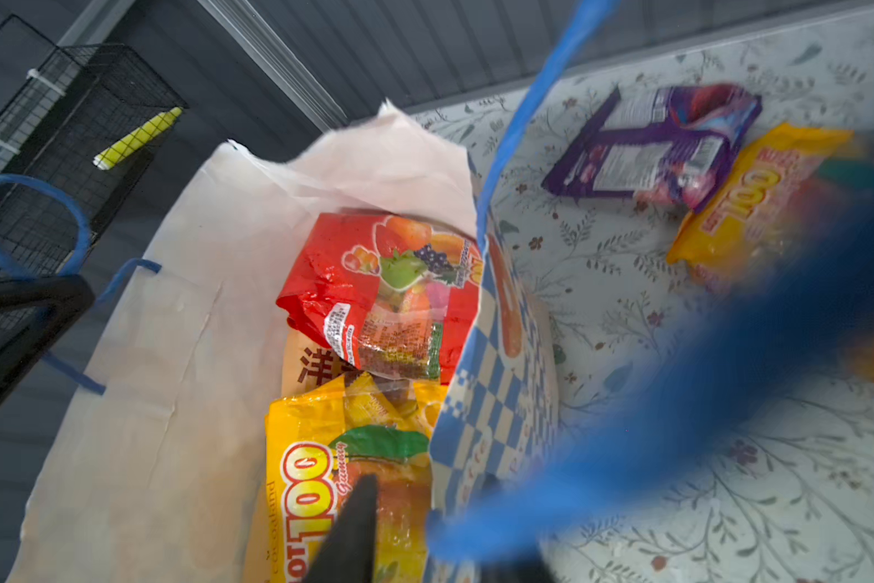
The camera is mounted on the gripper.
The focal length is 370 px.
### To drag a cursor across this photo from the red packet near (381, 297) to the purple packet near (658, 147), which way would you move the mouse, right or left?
Right.

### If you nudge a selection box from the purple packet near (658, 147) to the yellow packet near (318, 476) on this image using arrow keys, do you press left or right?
Left.

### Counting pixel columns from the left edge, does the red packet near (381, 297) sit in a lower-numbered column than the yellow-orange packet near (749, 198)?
Yes.

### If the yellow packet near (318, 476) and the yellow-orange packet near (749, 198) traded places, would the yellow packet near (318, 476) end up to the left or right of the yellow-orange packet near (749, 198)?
Right.

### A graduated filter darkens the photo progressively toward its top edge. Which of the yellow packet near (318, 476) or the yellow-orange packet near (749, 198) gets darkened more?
The yellow-orange packet.

